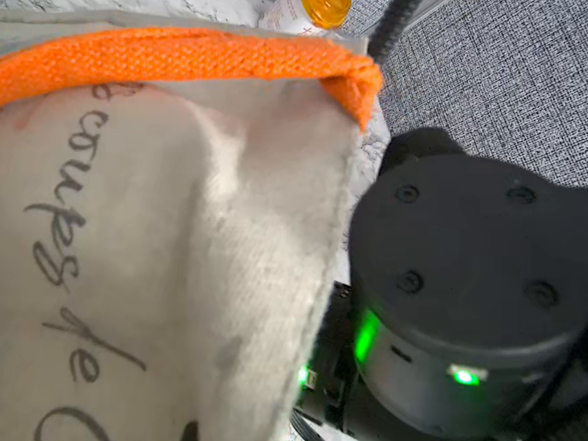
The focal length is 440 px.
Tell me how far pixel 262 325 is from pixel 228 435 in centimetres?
1.8

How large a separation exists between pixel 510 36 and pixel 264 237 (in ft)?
2.775

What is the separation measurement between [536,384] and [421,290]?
30 millimetres

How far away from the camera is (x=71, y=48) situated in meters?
0.100

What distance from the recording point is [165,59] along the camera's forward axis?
10.5 centimetres

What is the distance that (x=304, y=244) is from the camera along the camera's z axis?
3.65 inches

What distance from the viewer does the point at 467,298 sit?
10.2 centimetres

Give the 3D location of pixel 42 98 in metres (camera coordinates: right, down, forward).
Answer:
(-0.068, -0.031, 0.106)

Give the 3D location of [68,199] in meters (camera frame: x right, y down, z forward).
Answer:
(-0.054, -0.004, 0.096)

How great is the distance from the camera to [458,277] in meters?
0.105

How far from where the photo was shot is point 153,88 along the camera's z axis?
0.354 ft

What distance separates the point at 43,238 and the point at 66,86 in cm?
3.9

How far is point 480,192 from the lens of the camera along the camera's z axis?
11.6cm

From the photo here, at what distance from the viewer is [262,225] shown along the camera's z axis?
94 millimetres

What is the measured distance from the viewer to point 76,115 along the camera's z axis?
103 mm

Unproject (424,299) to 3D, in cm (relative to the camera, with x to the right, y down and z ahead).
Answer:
(2.6, 1.6, 10.2)

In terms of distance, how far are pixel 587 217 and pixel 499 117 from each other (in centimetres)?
77.3
